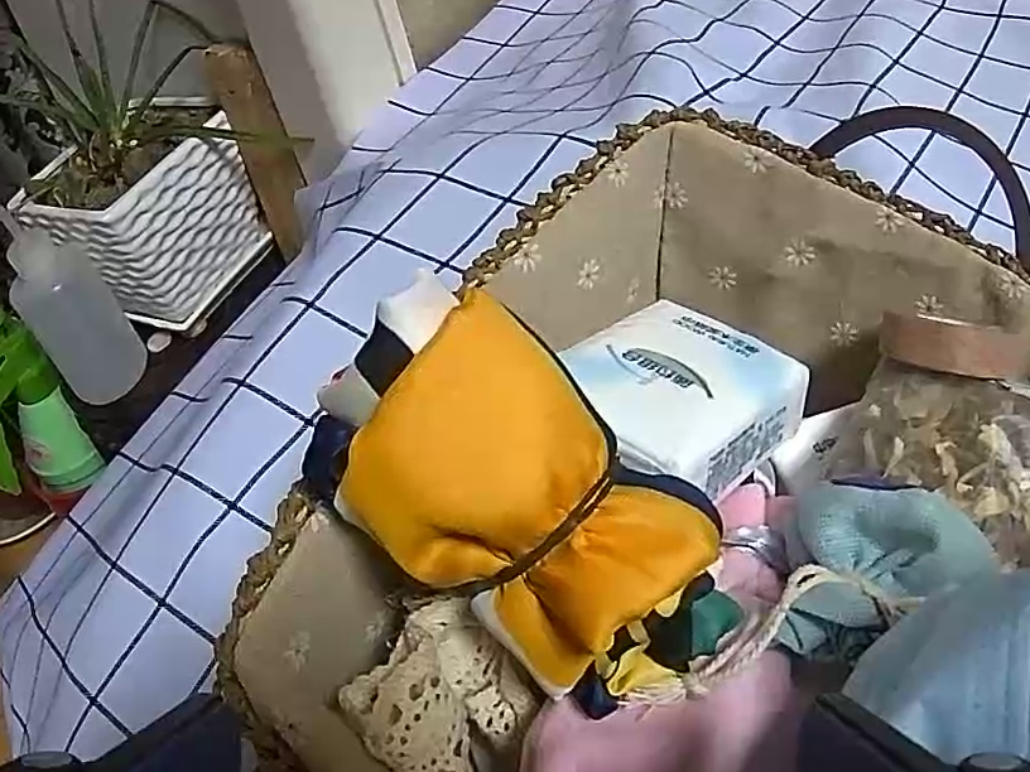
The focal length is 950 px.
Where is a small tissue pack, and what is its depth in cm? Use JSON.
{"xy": [699, 401], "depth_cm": 22.5}
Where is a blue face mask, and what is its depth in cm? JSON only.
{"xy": [1015, 664], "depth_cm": 13.4}
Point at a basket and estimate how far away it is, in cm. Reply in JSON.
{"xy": [692, 208], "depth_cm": 28.9}
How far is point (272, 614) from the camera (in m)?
0.192
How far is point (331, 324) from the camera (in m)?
0.333
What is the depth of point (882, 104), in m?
0.368
